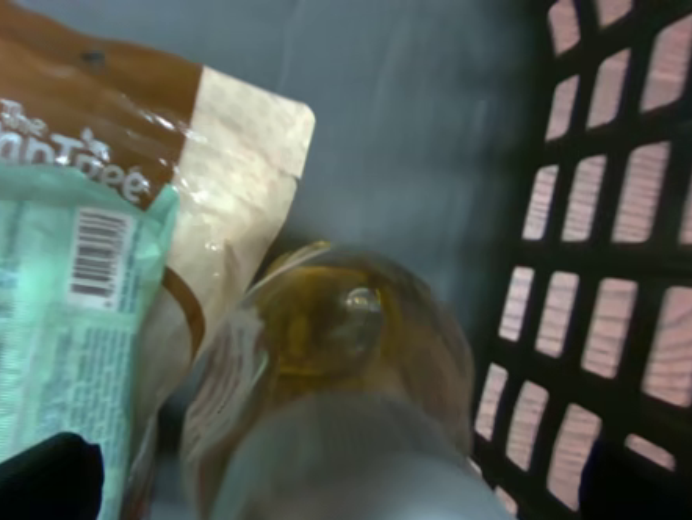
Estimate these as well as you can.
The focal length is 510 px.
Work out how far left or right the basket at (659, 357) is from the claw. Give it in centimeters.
7.7 centimeters right
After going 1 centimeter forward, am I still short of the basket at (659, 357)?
Yes
